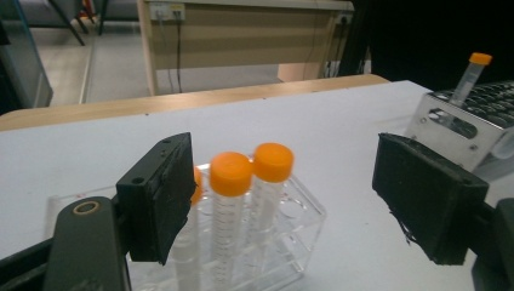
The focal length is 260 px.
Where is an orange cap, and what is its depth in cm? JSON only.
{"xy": [230, 165], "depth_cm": 12.3}
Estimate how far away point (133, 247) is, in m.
0.07
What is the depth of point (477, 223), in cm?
6.6
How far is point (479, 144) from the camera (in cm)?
32.1
